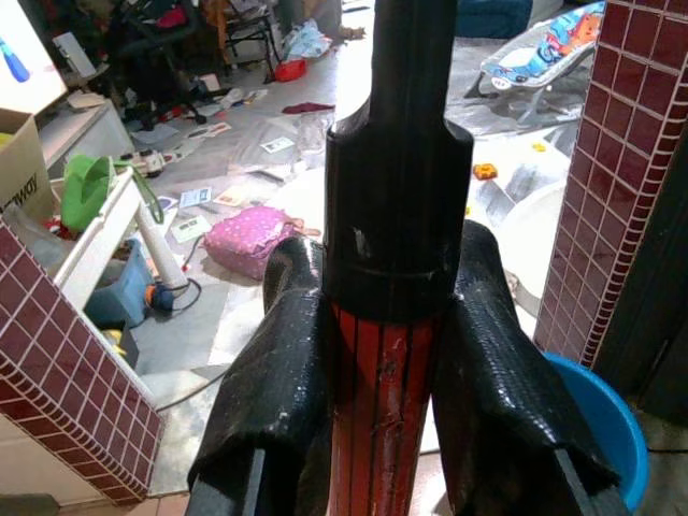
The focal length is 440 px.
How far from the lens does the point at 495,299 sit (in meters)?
0.071

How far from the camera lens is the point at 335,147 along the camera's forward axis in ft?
0.217

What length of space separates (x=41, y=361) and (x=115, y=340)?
406 mm

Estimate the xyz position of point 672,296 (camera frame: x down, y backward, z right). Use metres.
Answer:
(0.056, -0.646, 0.483)

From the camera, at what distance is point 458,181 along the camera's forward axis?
65 mm

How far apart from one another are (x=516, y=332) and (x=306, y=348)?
0.102 feet

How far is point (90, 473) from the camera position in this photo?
782mm

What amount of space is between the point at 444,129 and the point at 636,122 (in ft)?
1.955

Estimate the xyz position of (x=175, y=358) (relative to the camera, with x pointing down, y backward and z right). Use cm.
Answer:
(25.3, -110.8, -43.4)

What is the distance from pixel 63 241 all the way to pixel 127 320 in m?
0.267

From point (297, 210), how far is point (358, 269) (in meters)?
1.493

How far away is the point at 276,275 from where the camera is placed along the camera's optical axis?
9.3 centimetres

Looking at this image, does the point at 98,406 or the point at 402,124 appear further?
the point at 98,406

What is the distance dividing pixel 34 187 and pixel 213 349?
578 millimetres

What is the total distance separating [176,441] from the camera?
0.937 m

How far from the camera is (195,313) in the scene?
1220 millimetres

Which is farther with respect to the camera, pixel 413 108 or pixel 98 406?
pixel 98 406

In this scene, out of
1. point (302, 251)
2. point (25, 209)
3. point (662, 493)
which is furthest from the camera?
point (25, 209)

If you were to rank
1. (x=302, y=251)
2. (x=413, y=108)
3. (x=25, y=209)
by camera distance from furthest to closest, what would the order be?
1. (x=25, y=209)
2. (x=302, y=251)
3. (x=413, y=108)

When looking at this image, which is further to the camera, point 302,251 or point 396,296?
point 302,251

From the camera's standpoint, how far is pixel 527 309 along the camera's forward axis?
1037 mm

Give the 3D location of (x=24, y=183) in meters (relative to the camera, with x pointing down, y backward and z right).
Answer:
(-0.174, -1.002, -0.742)

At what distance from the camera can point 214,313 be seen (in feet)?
3.978
